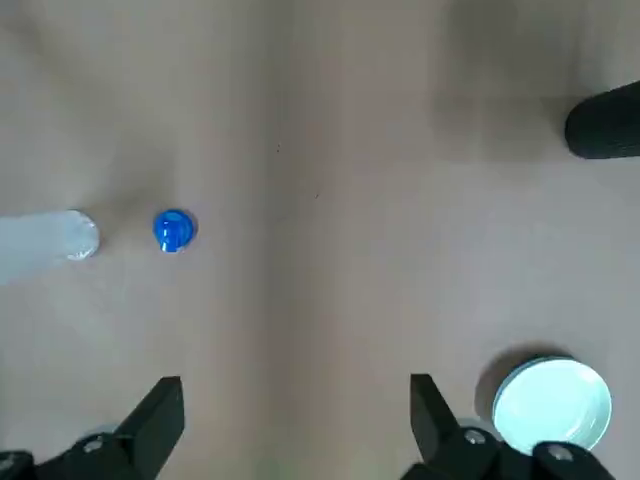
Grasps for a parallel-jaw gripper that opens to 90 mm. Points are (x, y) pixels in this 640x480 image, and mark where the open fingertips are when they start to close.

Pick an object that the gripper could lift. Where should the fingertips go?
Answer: [[166, 205], [183, 254]]

